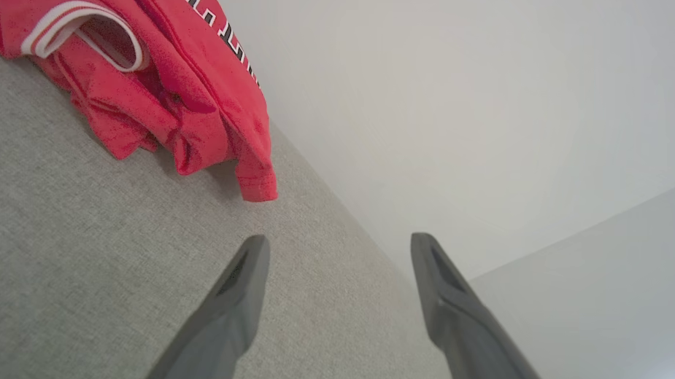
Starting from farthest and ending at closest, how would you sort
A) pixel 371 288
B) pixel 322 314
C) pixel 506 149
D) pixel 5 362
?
1. pixel 506 149
2. pixel 371 288
3. pixel 322 314
4. pixel 5 362

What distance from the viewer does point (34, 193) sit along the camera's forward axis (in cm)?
16.1

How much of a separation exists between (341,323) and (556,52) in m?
0.536

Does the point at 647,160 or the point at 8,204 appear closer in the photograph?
the point at 8,204

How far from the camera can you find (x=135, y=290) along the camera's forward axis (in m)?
0.177

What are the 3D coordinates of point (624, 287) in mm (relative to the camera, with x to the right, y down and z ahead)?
(561, 193, 681)

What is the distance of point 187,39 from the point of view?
21.2cm

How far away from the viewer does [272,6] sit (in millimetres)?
565

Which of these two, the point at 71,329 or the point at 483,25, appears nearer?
the point at 71,329

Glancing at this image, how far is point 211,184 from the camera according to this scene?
0.848 feet

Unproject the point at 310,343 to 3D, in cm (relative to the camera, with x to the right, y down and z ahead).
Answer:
(-2.0, 11.0, 25.7)

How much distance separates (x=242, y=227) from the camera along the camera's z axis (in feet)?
0.861

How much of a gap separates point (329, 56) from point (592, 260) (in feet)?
2.187

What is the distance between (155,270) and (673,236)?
2.855ft

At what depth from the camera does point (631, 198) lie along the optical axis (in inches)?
26.57

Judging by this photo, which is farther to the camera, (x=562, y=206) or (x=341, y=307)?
(x=562, y=206)

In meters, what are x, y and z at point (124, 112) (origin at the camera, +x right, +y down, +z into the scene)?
(-0.114, -0.041, 0.190)

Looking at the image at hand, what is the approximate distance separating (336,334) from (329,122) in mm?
448

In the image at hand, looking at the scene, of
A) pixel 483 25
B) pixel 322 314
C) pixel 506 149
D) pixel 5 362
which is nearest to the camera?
pixel 5 362

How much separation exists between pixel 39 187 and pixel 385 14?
0.520 m

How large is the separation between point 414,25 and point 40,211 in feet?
1.774

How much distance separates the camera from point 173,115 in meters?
0.208

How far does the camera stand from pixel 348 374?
0.898 ft
